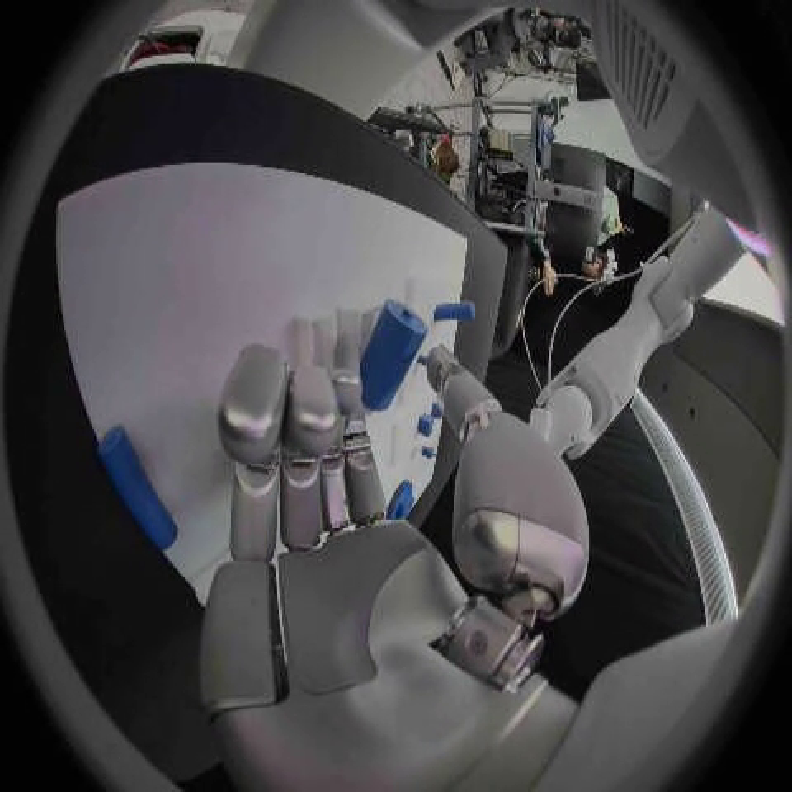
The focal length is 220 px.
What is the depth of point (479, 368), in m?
0.579
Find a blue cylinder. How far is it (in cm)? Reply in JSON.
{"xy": [396, 337], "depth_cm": 14.0}
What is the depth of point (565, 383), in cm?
31.4
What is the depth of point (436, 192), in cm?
19.2
